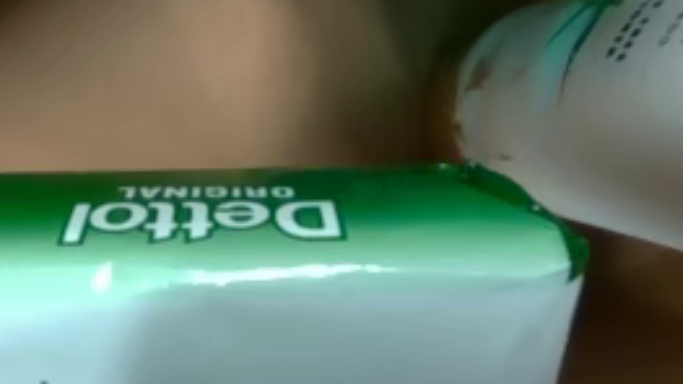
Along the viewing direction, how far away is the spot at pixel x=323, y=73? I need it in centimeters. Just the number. 22.3
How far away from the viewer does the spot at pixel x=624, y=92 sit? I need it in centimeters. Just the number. 13.3
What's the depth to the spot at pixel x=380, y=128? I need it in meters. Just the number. 0.227
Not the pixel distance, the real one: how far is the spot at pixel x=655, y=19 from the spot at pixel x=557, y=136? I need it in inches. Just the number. 1.0
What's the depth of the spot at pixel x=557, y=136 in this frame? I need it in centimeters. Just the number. 15.1
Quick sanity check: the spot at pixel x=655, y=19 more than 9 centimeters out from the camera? yes
